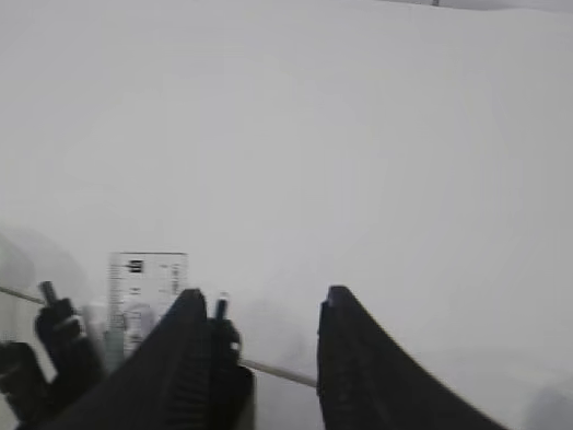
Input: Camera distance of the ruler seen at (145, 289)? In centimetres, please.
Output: Approximately 20.9 cm.
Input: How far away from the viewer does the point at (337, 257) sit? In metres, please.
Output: That's 0.389 m.
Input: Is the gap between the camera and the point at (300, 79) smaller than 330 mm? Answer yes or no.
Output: no
